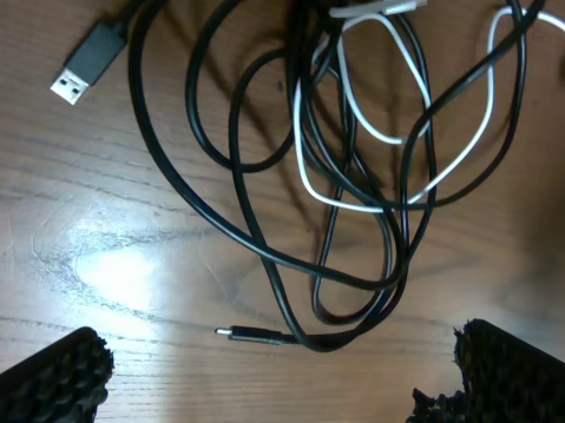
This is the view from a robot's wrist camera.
Where is the USB plug seen at <93, 57> left-right relative to the gripper fingers, and how far? [cm] No need to be exact. Leave out the unit. Positive means left.
Answer: +8
How far is the USB plug seen at <93, 57> from me, looking through this camera? [cm] No need to be exact. Leave out the unit.
Answer: 17
